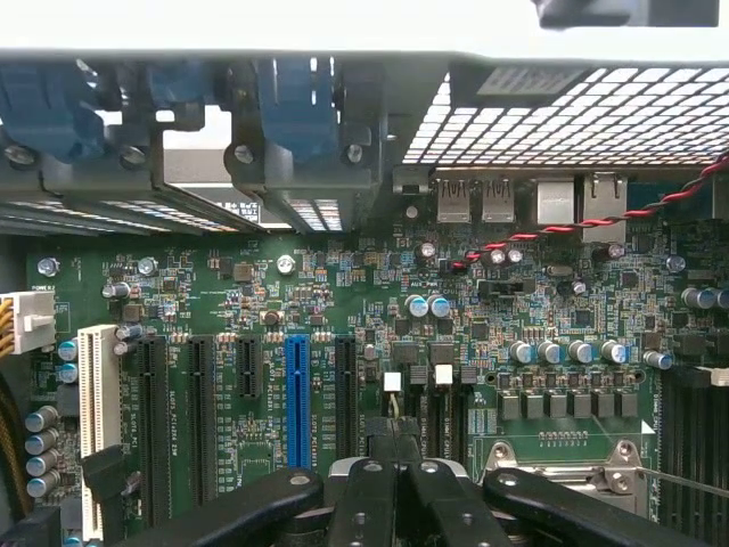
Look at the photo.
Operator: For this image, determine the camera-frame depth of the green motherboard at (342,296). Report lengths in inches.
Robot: 7.7
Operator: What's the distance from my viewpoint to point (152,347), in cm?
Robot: 18.4
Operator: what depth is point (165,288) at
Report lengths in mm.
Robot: 191
